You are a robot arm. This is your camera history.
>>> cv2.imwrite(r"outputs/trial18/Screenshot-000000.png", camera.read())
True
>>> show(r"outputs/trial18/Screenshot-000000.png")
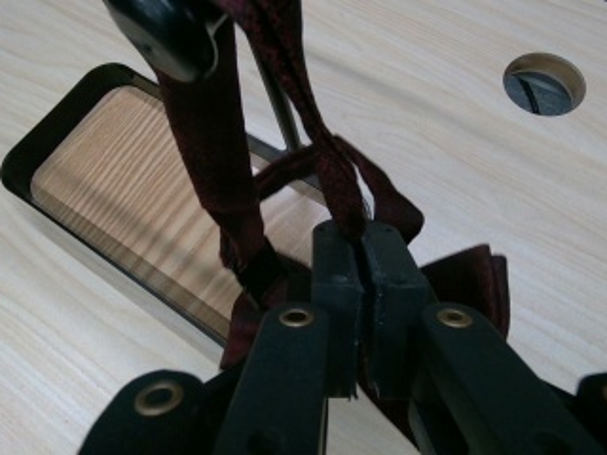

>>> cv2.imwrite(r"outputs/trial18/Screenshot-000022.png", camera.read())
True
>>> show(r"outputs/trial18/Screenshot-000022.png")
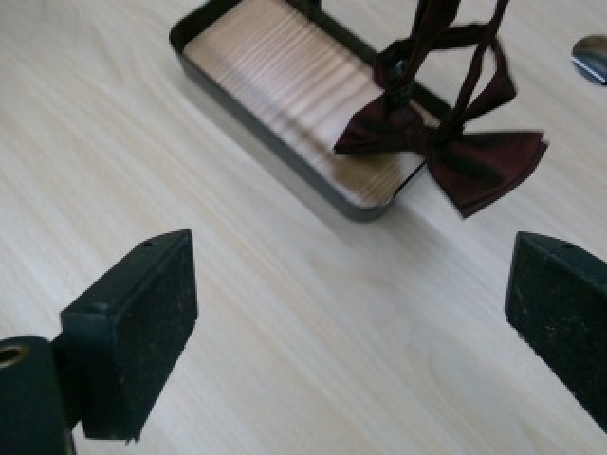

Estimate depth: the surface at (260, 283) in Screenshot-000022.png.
26.9 cm.
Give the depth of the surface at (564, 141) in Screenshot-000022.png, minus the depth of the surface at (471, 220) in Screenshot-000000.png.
6.3 cm.
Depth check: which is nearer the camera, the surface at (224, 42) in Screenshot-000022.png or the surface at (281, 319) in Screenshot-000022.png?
The surface at (281, 319) in Screenshot-000022.png.
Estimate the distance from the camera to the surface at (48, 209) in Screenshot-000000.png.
25.2 cm.
